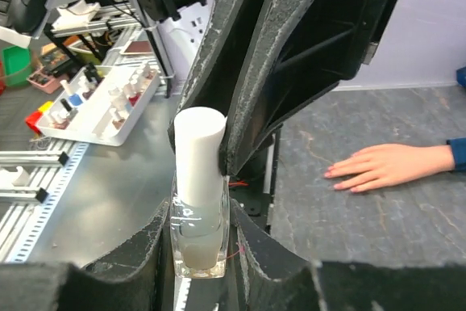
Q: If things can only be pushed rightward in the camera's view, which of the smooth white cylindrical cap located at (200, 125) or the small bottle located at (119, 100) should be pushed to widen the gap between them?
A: the smooth white cylindrical cap
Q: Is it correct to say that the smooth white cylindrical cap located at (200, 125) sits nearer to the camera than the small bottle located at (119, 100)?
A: yes
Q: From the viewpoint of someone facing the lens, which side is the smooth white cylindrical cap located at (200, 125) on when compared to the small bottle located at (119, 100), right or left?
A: left
